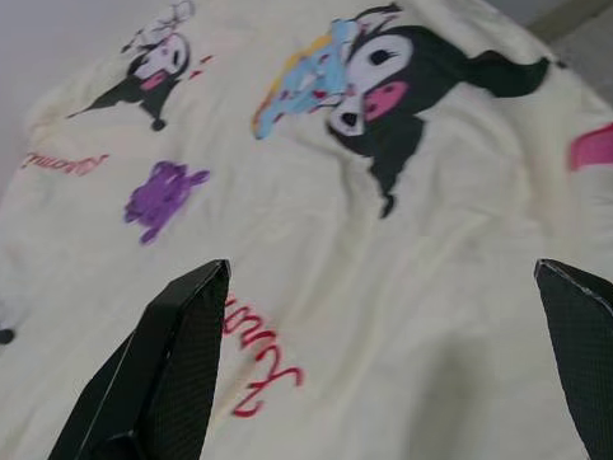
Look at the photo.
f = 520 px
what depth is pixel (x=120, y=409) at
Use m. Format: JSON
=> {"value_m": 0.070}
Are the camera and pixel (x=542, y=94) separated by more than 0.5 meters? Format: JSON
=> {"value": false}
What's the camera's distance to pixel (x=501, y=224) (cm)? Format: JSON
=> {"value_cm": 24.4}
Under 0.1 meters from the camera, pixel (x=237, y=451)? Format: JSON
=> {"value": false}
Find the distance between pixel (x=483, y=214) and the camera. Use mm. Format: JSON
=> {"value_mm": 251}
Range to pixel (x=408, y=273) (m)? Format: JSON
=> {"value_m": 0.246}
